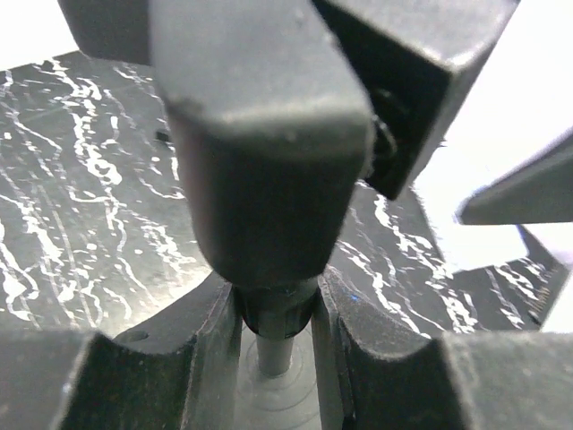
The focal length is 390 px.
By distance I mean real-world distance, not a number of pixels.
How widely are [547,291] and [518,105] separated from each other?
1.038 ft

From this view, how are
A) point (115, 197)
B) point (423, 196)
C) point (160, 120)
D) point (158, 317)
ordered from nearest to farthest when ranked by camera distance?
point (158, 317) < point (115, 197) < point (160, 120) < point (423, 196)

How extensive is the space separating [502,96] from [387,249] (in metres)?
0.34

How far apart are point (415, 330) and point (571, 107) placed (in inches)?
16.54

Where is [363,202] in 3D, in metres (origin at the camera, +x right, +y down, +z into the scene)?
(0.115, -0.019, 0.585)

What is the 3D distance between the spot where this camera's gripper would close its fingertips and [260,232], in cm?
9.0

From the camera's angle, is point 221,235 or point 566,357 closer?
point 566,357

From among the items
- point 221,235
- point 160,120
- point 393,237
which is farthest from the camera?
point 393,237

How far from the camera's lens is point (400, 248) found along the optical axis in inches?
22.56

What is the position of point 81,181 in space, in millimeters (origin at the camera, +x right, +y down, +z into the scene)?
(-239, -39, 446)

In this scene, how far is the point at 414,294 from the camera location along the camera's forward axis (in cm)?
54.6

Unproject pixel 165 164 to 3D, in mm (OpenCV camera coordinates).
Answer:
(-155, -65, 494)

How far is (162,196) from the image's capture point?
47.4cm

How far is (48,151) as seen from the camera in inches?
17.61

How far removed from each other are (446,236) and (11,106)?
2.003ft

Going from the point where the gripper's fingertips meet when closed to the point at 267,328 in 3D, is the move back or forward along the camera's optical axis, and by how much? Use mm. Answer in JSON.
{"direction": "back", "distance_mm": 27}

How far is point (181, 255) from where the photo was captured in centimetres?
45.1

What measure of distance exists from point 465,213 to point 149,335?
0.16m

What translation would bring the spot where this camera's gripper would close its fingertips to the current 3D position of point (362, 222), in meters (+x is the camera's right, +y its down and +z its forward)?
(0.114, -0.008, 0.419)

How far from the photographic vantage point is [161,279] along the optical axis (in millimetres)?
431

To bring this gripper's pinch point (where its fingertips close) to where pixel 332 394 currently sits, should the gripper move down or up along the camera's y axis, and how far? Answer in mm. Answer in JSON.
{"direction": "down", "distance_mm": 21}

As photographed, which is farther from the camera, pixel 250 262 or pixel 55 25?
pixel 55 25

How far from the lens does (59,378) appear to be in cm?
3.2

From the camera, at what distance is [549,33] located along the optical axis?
56.7 cm

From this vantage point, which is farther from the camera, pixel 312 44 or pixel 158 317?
pixel 158 317

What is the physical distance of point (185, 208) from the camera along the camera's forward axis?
0.48 meters

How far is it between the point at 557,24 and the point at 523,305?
42.1cm
